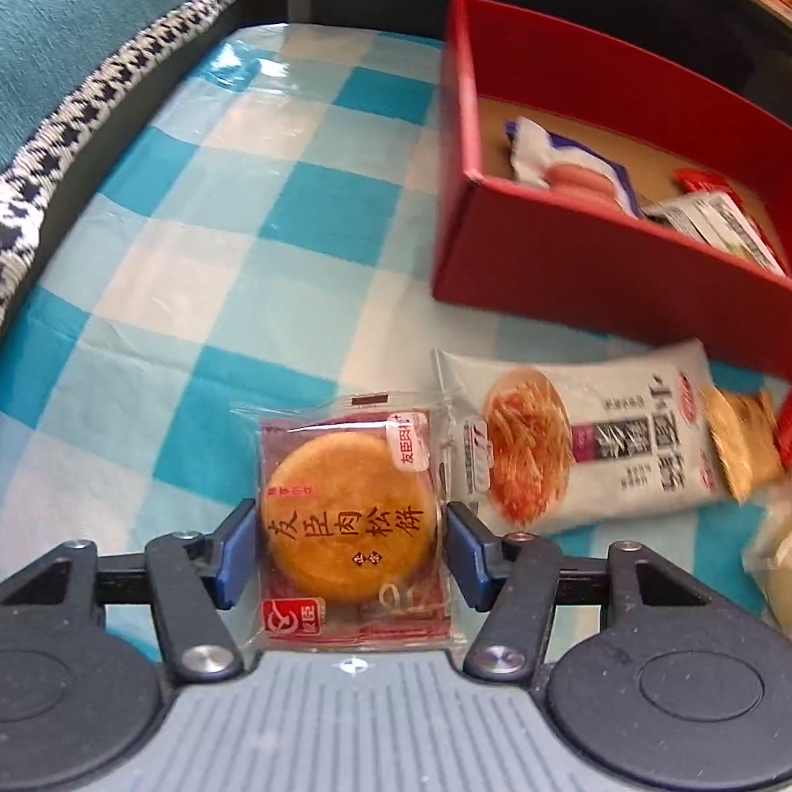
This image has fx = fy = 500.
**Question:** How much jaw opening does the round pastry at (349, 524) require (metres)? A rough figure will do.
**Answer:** 0.05 m

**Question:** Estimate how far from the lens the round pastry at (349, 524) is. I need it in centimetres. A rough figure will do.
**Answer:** 13 cm

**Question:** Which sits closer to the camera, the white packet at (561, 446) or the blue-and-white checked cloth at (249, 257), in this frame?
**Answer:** the white packet

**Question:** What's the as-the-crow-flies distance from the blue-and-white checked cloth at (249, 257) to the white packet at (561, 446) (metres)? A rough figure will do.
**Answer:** 0.14 m

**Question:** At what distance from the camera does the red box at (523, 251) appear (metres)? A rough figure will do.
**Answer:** 0.16 m

